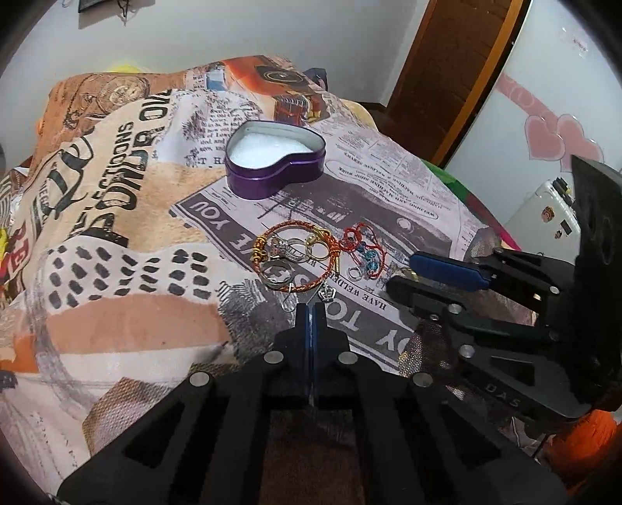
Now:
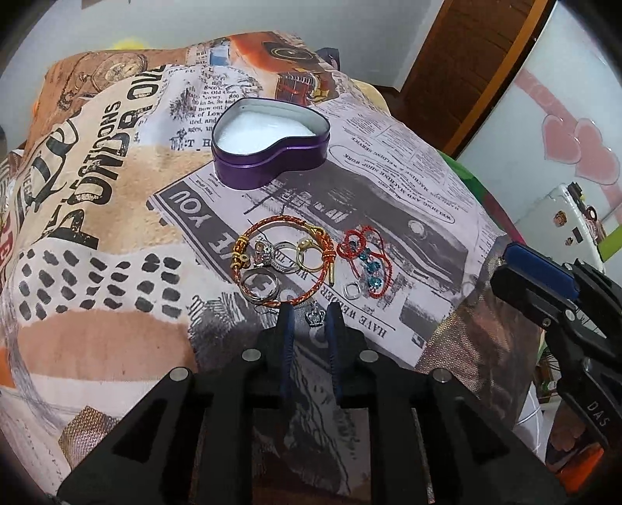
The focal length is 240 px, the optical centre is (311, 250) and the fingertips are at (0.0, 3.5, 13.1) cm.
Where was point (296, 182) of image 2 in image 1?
[299, 192]
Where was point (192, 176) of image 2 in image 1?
[208, 189]
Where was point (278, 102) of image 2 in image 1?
[278, 124]
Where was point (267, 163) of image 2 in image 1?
[275, 176]
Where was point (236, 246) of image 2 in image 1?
[256, 244]
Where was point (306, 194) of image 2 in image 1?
[309, 201]
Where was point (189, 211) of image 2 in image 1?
[209, 216]
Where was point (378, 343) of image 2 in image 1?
[380, 314]
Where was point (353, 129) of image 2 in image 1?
[344, 145]
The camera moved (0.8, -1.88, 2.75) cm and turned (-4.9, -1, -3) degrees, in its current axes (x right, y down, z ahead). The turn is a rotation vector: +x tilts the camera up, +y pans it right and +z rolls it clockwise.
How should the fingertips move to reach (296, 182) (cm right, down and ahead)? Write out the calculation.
Match in image 1: (299, 192)
Lens distortion: small
With the camera's turn undone = (299, 192) rotated by (4.9, 1, 3) degrees = (307, 169)
Parallax in y = 169 - 182 = -13 px
Pixels from centre = 169 - 250 = -81 px
Depth = (focal length * move down - pixels from centre * move ahead) / parallax = (240 * (-1.88) - (-81) * 2.75) / (-13) = (-451.2 - (-222.75)) / (-13) = -228.45 / (-13) = 17.6 cm
Right of the camera ≈ -1.2 cm
Down from the camera ≈ -5.1 cm
From the fingertips = (right, down, depth) - fingertips = (-1.2, -5.1, 17.6) - (0.0, 3.5, 13.1) = (-1.2, -8.6, 4.5) cm
Between the fingers? no
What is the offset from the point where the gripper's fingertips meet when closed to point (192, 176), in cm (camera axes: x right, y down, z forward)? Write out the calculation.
Match in image 1: (208, 189)
Lens distortion: too large to triangulate
Depth ≈ 17.1 cm
Right of the camera ≈ -9.8 cm
Down from the camera ≈ -6.0 cm
From the fingertips = (right, down, depth) - fingertips = (-9.8, -6.0, 17.1) - (0.0, 3.5, 13.1) = (-9.8, -9.5, 4.0) cm
Between the fingers? no
